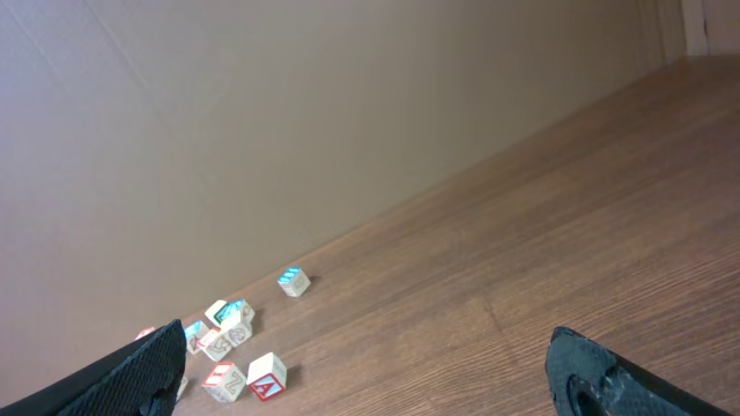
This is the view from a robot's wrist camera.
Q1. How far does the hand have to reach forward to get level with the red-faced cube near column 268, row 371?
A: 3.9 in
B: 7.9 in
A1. B

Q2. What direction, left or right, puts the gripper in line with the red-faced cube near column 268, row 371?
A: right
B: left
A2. B

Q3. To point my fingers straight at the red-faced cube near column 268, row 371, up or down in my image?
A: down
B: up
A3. A

